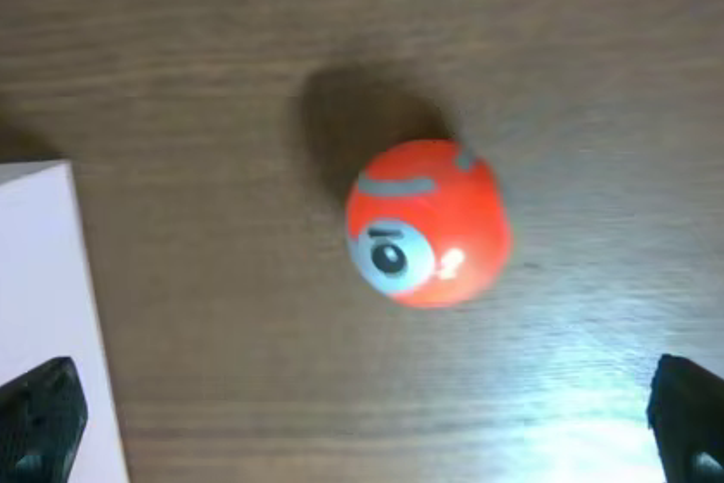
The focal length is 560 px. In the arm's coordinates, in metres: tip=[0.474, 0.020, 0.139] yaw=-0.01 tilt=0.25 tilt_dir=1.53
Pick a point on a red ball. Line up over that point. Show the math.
Red ball: pixel (430, 230)
Going straight down, the gripper lands at: (352, 232)
Gap right in the picture ~ 0.026 m
Gap up in the picture ~ 0.004 m
Picture right, in the arm's axes = (cos(yaw), sin(yaw)) = (cos(-0.01), sin(-0.01)) = (1.000, -0.010)
Picture up, in the arm's axes = (-sin(yaw), cos(yaw)) = (0.010, 1.000)
Move = gap right * picture right + gap up * picture up = 0.026 * (1.000, -0.010) + 0.004 * (0.010, 1.000) = (0.026, 0.004) m
Target = tip + move = (0.474, 0.020) + (0.026, 0.004) = (0.500, 0.024) m
Distance to move = sqrt(0.026**2 + 0.004**2) = 0.026 m
Lined up already (within 0.02 m)? 0.026 >= 0.02, so no
